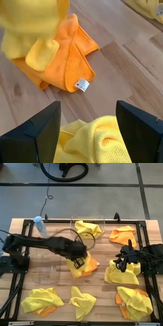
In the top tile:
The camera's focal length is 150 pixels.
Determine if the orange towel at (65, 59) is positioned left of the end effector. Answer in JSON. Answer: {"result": true}
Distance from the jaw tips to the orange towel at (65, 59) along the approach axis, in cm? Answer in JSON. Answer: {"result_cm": 19.5}
